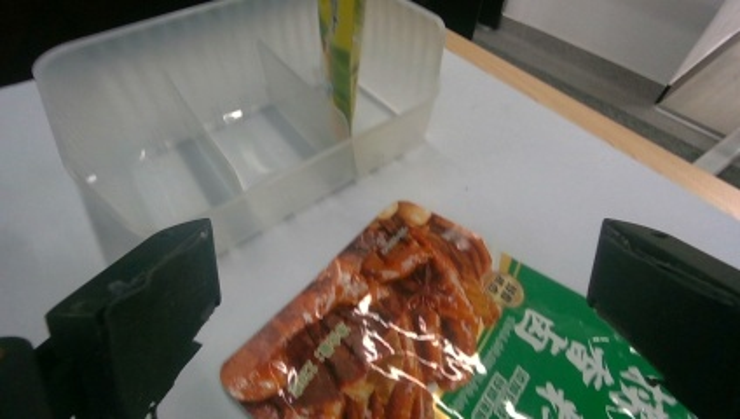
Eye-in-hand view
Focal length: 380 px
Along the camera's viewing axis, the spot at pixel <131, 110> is 27.8 centimeters out.
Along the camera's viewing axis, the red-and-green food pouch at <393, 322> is 20.6 centimeters out.
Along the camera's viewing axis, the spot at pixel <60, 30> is 96.2 centimeters out.
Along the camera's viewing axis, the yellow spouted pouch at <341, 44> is 21.1 centimeters out.
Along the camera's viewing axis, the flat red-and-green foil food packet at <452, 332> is 20.2 centimeters out.
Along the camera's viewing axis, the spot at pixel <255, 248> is 25.0 centimeters out.
